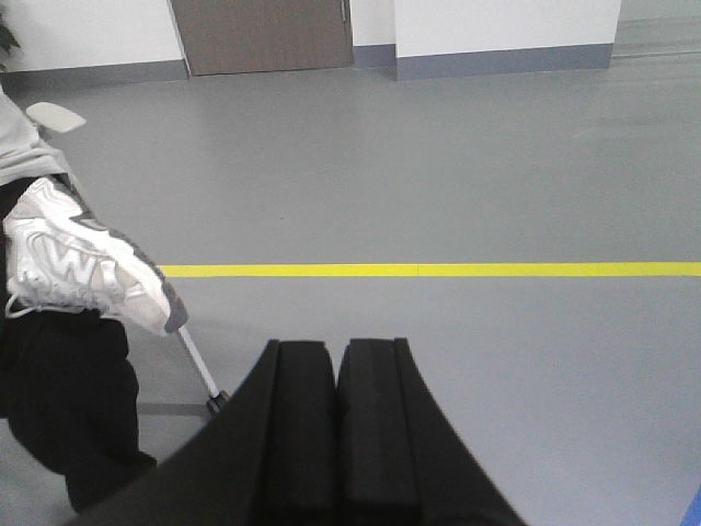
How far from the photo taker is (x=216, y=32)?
2997mm

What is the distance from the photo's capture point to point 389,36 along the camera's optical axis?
9.410ft

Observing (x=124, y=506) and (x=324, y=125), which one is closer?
(x=124, y=506)

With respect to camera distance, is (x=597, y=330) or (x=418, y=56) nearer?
(x=597, y=330)

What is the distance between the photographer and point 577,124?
2120mm

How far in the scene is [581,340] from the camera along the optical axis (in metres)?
1.248

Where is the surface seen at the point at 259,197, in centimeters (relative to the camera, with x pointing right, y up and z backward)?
(-29.1, 15.5, -196.8)

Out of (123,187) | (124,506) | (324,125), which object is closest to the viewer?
(124,506)

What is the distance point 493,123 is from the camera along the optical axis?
2218 millimetres

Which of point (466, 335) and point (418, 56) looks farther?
point (418, 56)

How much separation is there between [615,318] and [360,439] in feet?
4.469

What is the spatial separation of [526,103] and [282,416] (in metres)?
2.446

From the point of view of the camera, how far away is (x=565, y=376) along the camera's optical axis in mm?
1176

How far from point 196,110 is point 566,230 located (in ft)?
6.286

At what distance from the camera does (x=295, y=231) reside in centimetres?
175.7

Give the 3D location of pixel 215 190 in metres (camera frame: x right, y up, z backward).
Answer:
(-0.468, 0.189, -2.046)

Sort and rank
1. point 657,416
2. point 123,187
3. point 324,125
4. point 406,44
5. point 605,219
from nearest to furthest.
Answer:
1. point 657,416
2. point 605,219
3. point 123,187
4. point 324,125
5. point 406,44

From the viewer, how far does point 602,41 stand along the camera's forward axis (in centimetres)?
250.1

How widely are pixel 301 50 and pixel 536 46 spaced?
3.988ft

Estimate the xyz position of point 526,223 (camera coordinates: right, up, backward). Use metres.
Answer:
(0.565, 0.052, -1.642)

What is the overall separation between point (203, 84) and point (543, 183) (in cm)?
203.9

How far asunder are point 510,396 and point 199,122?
200.7 centimetres

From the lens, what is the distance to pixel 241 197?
198.3 centimetres
